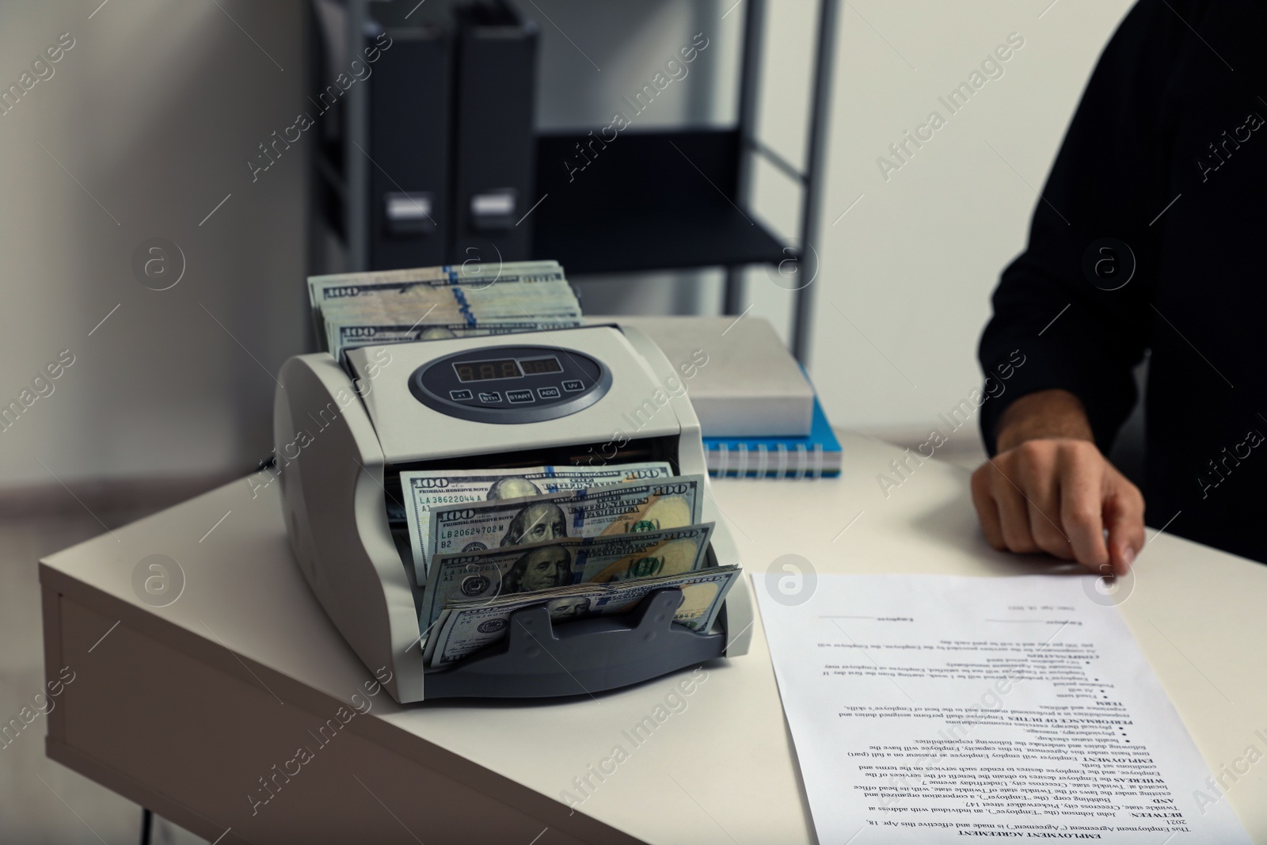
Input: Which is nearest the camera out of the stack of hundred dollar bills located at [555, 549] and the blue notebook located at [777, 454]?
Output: The stack of hundred dollar bills
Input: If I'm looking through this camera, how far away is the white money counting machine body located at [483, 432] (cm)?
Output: About 92.3 centimeters
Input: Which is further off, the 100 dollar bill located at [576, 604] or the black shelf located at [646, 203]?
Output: The black shelf
